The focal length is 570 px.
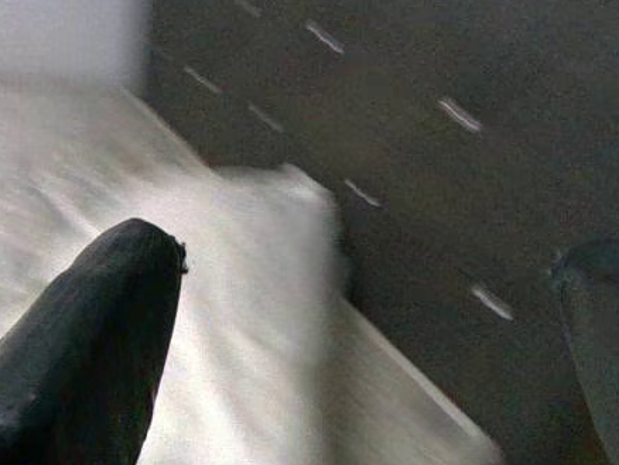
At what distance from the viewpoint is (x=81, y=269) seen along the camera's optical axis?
0.079 meters

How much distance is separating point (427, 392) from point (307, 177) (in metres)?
0.373

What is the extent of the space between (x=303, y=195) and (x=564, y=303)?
732 mm

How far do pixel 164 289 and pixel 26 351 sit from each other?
31 mm

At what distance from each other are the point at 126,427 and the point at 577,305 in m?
0.074

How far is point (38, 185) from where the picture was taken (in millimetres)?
949

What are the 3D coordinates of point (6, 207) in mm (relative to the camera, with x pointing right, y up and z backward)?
(-460, 39, -876)

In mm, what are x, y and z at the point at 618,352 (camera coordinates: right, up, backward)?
(45, -18, -83)

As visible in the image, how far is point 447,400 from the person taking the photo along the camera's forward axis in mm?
748

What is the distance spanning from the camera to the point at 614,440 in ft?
0.277

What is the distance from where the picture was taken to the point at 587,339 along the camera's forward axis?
0.307 ft

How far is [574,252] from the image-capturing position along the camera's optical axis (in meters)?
0.100

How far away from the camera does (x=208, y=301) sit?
533mm

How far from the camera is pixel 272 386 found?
480mm

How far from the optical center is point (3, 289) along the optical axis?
720mm

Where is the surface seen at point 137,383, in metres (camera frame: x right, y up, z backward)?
(-0.025, -0.022, -0.083)

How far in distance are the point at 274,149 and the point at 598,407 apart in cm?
90.1

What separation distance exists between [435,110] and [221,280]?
0.342 m
